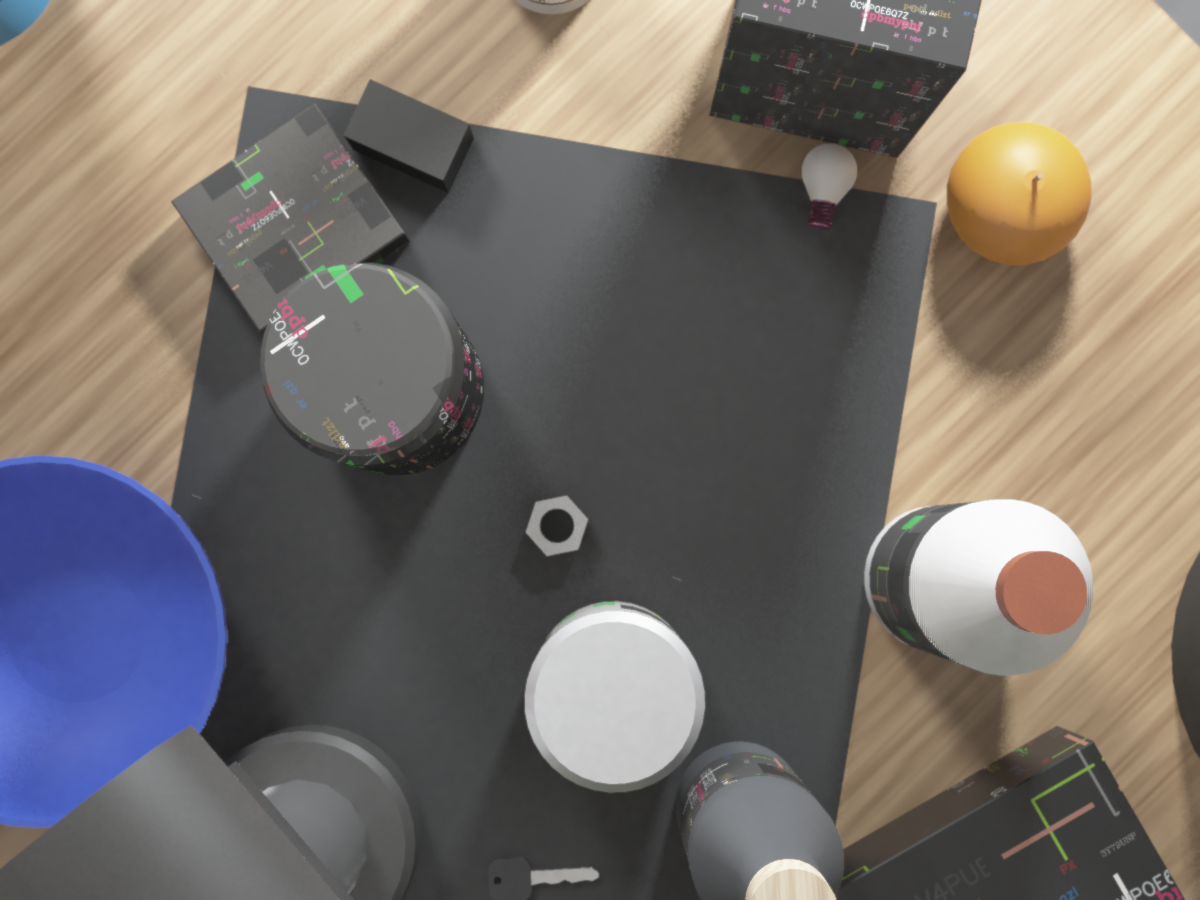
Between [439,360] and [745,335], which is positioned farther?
[745,335]

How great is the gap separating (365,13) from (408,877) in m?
0.41

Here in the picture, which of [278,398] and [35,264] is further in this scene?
[35,264]

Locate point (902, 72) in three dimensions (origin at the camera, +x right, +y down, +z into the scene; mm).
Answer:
(121, -151, 689)

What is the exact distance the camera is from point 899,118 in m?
0.76

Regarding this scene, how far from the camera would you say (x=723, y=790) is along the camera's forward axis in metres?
0.69

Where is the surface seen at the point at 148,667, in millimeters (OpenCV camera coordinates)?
(-212, 102, 807)

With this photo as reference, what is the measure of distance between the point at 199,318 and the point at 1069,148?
0.41 meters

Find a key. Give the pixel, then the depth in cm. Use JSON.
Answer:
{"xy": [525, 877], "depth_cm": 80.4}

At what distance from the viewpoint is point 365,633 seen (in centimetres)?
81.3

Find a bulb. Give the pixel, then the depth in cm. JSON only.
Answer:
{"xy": [827, 181], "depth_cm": 80.0}

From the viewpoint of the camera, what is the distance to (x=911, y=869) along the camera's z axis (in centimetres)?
74.7

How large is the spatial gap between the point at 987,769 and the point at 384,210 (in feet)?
1.25

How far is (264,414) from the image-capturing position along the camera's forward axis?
81.8 cm

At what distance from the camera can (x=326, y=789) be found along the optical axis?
76.6cm

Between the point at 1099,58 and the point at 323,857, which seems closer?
the point at 323,857

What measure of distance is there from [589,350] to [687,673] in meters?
0.19

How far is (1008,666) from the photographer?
0.67 metres

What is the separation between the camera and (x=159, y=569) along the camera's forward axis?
0.81 m
